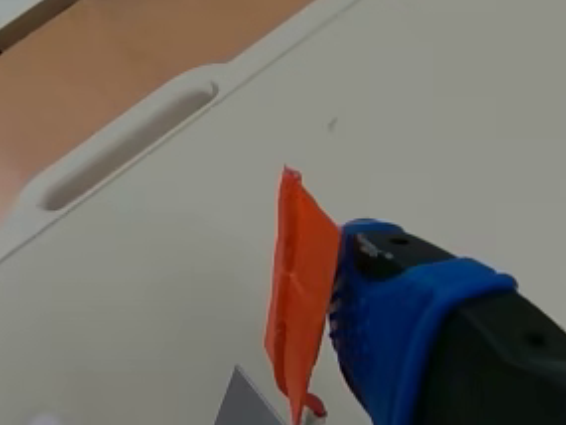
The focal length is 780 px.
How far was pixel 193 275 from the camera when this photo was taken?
1.029 feet

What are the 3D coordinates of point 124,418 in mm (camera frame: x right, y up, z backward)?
(-59, -76, -281)

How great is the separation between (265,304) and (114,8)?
59.8 centimetres

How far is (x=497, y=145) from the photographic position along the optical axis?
1.059 ft

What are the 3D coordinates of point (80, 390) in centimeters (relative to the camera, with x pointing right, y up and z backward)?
(-7.8, -6.8, -29.1)

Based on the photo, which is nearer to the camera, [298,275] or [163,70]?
[298,275]

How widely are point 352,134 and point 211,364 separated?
0.391 feet

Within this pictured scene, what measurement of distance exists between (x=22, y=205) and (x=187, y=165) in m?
0.09

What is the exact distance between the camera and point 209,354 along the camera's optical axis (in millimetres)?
291

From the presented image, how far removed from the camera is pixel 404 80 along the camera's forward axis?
1.164 feet

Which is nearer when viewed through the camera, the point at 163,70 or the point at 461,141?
the point at 461,141

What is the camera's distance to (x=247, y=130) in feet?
1.17

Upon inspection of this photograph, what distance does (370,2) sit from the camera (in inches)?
15.34

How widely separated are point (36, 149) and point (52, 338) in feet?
1.43

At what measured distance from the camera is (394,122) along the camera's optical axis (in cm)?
34.2

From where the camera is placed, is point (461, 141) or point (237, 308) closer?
point (237, 308)

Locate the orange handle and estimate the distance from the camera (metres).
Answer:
[298, 298], 0.121 metres

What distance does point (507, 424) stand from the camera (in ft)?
0.31
